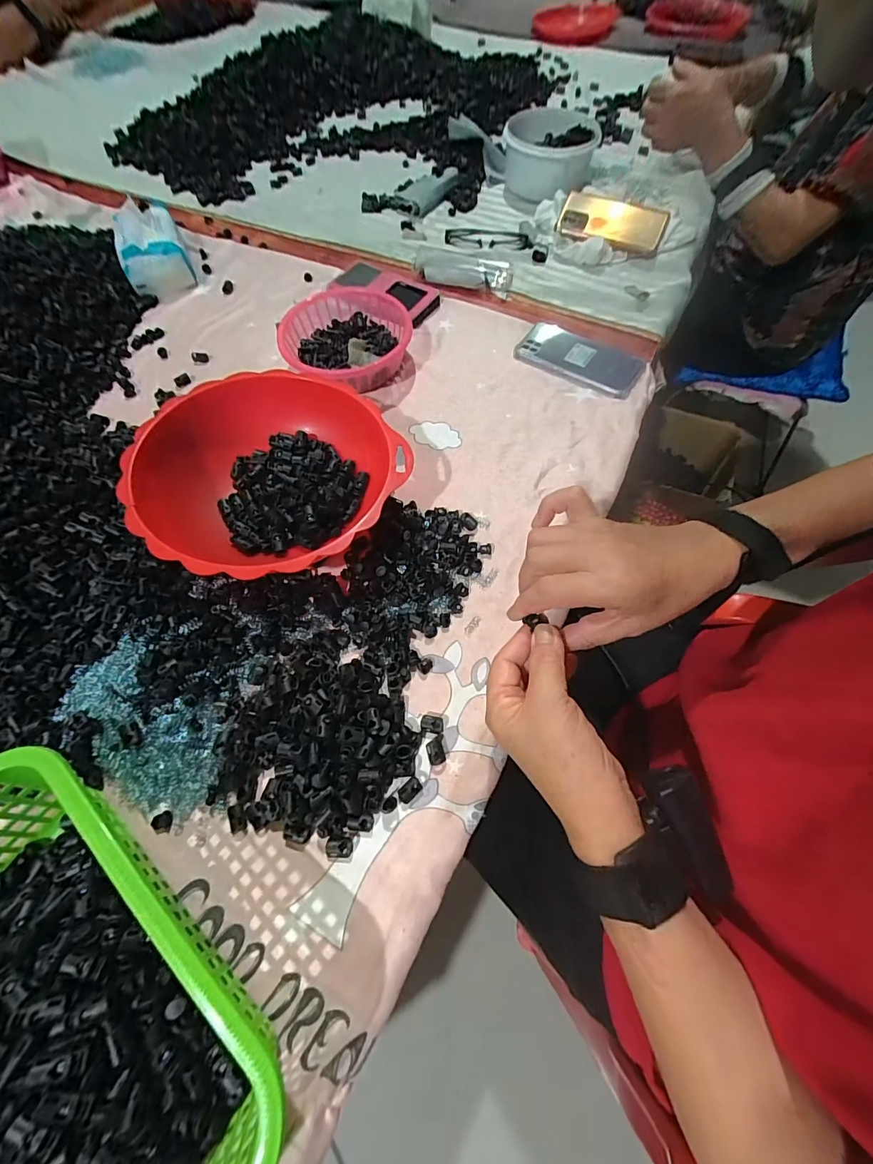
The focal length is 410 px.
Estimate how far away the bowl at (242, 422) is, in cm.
42.2
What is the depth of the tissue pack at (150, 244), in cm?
65.2
